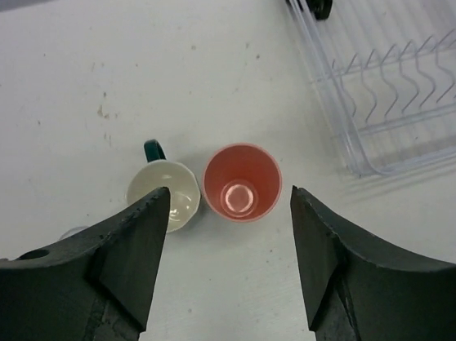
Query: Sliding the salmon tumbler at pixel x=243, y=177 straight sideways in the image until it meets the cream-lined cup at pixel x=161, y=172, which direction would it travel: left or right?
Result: left
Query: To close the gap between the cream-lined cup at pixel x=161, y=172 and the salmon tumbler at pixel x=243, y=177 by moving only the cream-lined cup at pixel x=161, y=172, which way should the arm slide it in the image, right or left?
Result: right
